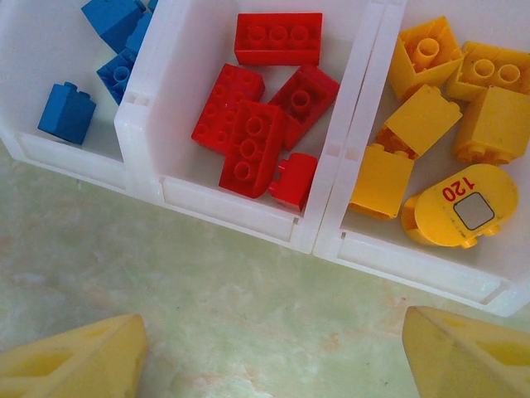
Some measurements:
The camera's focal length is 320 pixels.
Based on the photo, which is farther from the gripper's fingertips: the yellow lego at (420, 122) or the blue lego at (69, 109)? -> The blue lego
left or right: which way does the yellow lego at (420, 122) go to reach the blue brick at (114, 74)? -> Left
